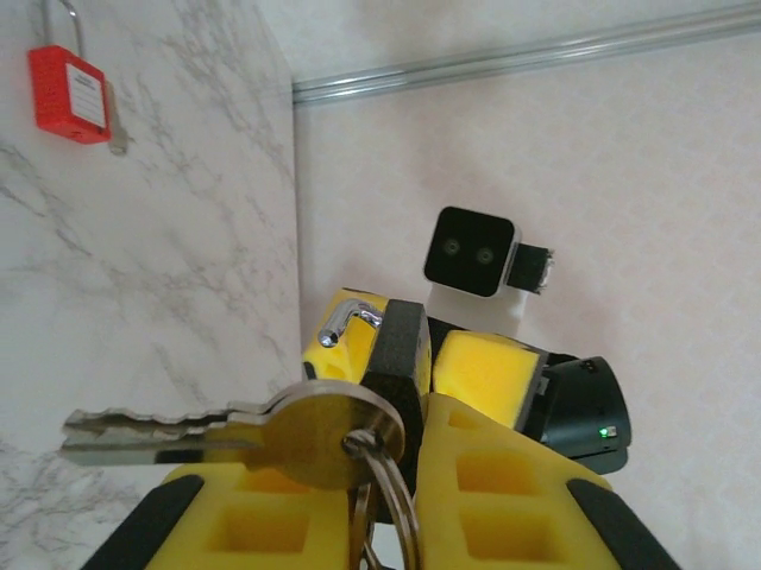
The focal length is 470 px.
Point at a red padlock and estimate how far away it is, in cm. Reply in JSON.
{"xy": [67, 86], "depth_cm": 26.7}
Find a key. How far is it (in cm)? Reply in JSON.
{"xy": [294, 434], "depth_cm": 5.6}
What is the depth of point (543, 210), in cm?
77.9
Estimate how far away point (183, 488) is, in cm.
6.2
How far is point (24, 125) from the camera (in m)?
0.258
